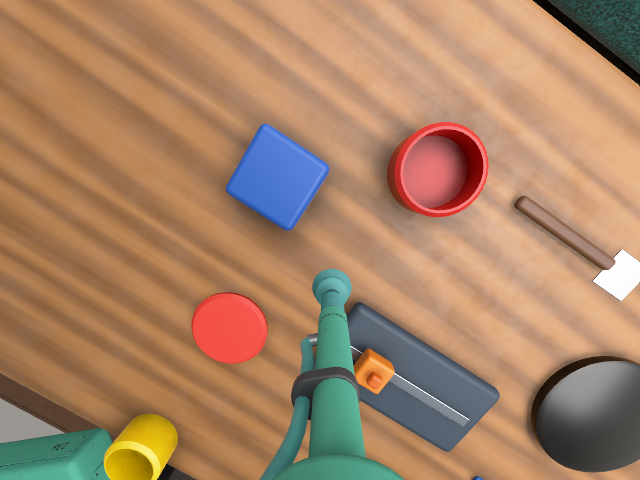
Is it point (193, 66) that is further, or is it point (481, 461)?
point (481, 461)

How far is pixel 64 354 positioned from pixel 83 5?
456 millimetres

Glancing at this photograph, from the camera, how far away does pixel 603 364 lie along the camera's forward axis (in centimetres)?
35.8

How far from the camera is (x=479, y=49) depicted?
306mm

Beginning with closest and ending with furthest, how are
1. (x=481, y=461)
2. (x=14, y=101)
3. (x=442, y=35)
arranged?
(x=442, y=35) < (x=14, y=101) < (x=481, y=461)

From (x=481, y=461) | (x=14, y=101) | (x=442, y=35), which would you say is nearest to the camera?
(x=442, y=35)

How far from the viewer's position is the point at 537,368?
0.38 m

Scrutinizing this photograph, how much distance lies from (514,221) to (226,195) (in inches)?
14.35

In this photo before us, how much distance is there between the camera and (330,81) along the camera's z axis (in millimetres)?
317

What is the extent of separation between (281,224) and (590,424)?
0.50m

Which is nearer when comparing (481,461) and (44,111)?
(44,111)

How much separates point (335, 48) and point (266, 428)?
0.52m

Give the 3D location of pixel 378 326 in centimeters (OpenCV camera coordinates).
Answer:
(7.5, 11.1, 35.0)

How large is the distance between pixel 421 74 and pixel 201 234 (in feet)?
1.09

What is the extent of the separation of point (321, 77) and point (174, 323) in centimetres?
37.6

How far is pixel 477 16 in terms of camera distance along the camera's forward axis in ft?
0.98

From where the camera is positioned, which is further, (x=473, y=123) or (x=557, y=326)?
(x=557, y=326)

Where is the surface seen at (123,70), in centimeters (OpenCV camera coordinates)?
(-23.2, -20.0, 32.2)

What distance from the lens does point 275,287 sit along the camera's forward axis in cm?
36.8

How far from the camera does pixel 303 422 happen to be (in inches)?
3.87

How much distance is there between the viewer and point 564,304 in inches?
14.17

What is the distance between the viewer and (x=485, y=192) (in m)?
0.34

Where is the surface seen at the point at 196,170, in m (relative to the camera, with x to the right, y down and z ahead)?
(-0.155, -0.087, 0.341)
